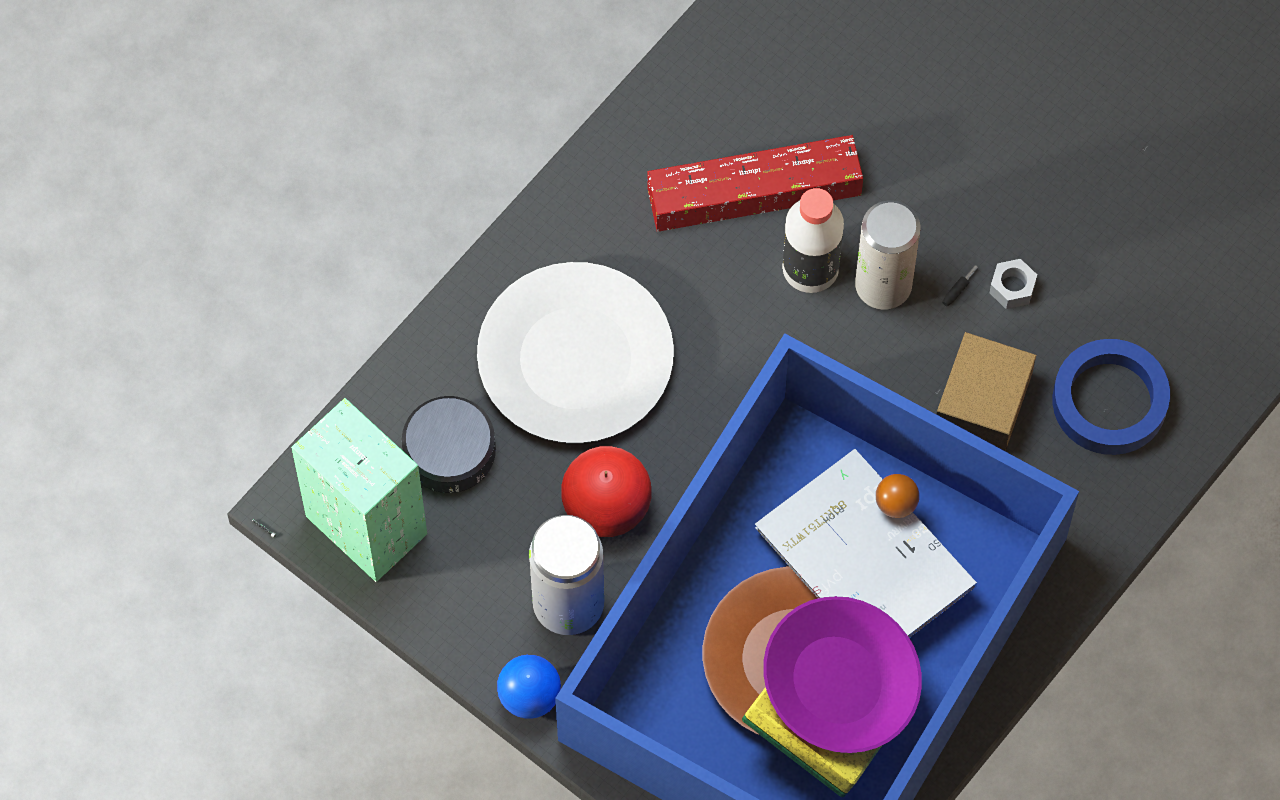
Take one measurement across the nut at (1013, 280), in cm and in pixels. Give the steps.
True size ≈ 5.0 cm
Endpoints: (1005, 308), (1020, 259)
Size in the image = √((1020 − 1005)² + (308 − 259)²) = 51 px
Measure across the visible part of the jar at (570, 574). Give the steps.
True size ≈ 6.3 cm
Endpoints: (531, 576), (603, 573)
Size in the image = √((603 − 531)² + (576 − 573)²) = 72 px
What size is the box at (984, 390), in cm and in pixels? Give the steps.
True size ≈ 8.8 cm
Endpoints: (970, 432), (1001, 344)
Size in the image = √((1001 − 970)² + (432 − 344)²) = 93 px
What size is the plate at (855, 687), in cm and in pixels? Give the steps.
True size ≈ 14.2 cm
Endpoints: (785, 616), (899, 731)
Size in the image = √((899 − 785)² + (731 − 616)²) = 162 px
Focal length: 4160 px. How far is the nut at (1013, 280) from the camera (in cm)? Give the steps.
Distance from the camera = focal length × true size / size in the image = 4160 × 5.0 / 51 = 407.8 cm
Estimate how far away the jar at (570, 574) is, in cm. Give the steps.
Distance from the camera = focal length × true size / size in the image = 4160 × 6.3 / 72 = 364.0 cm
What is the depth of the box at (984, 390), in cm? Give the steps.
Distance from the camera = focal length × true size / size in the image = 4160 × 8.8 / 93 = 393.6 cm
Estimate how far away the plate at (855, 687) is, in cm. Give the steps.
Distance from the camera = focal length × true size / size in the image = 4160 × 14.2 / 162 = 364.6 cm
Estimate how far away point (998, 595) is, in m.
3.762
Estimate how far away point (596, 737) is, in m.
3.637
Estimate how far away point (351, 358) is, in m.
4.787
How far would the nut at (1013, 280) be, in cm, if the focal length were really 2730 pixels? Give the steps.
Distance from the camera = focal length × true size / size in the image = 2730 × 5.0 / 51 = 267.6 cm
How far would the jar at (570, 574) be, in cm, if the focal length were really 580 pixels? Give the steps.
Distance from the camera = focal length × true size / size in the image = 580 × 6.3 / 72 = 50.8 cm
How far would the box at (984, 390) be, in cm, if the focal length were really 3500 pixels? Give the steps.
Distance from the camera = focal length × true size / size in the image = 3500 × 8.8 / 93 = 331.2 cm
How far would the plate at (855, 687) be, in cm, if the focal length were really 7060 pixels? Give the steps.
Distance from the camera = focal length × true size / size in the image = 7060 × 14.2 / 162 = 618.8 cm
